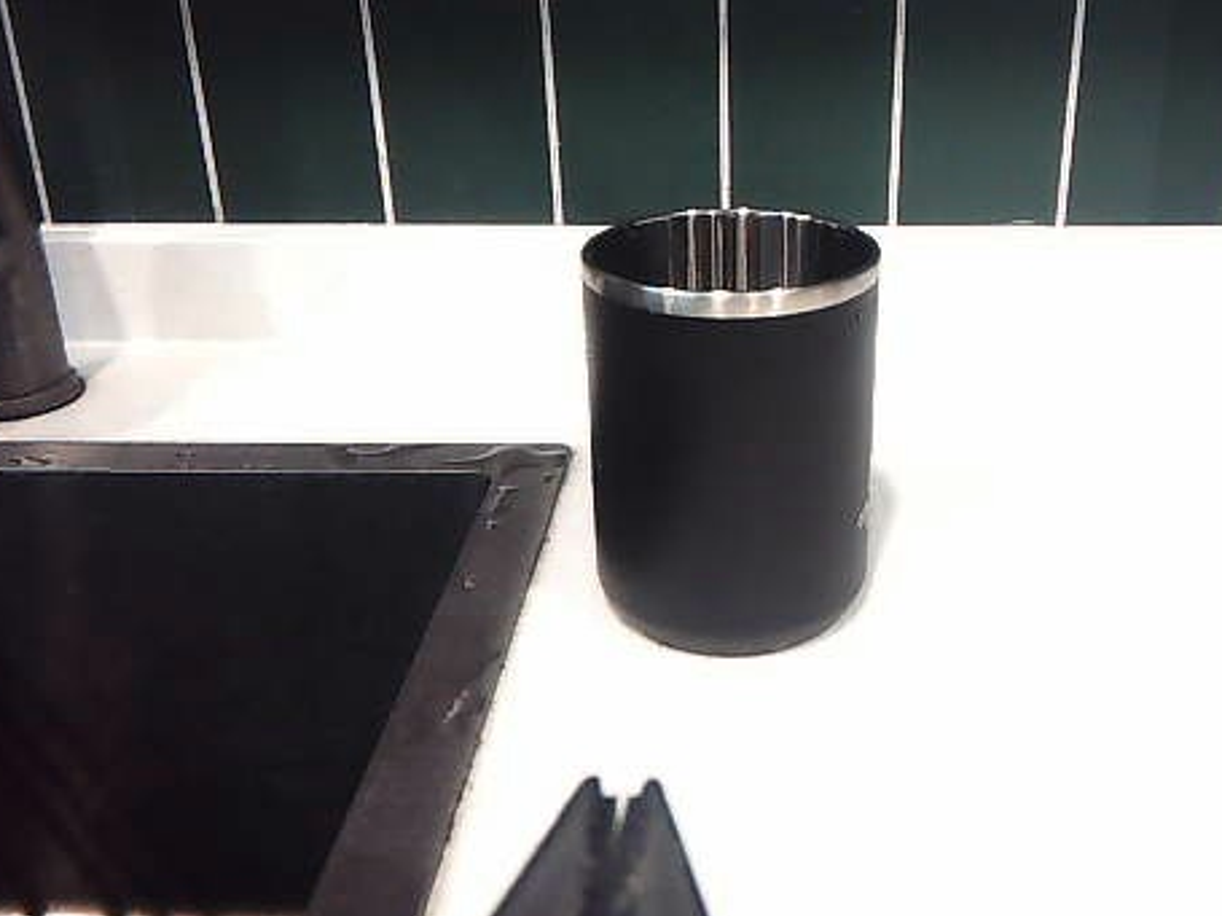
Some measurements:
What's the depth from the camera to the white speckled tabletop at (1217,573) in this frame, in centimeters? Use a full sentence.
From the viewpoint of this photo, the white speckled tabletop at (1217,573) is 39.0cm away.

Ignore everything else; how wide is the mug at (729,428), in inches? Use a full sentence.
To fit around the mug at (729,428), the fingers should spread 3.2in.

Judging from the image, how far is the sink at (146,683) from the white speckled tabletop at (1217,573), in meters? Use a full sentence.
The straight-line distance between the sink at (146,683) and the white speckled tabletop at (1217,573) is 0.392m.

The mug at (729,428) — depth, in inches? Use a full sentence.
From where the picture was taken, the mug at (729,428) is about 12.7in away.

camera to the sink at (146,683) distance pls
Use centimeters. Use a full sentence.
In camera coordinates, the sink at (146,683) has a depth of 47.0cm.

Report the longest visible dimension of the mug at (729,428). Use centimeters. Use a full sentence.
A ruler laid along the mug at (729,428) would read about 13.4cm.

